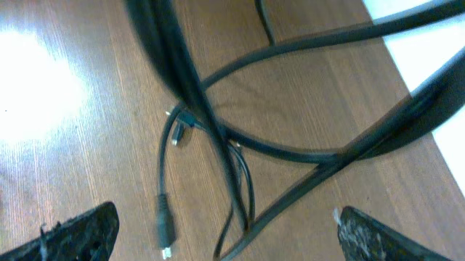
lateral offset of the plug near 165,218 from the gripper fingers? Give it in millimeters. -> left by 93mm
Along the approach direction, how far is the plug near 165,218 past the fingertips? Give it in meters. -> 0.179m
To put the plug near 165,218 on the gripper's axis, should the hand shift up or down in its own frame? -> down
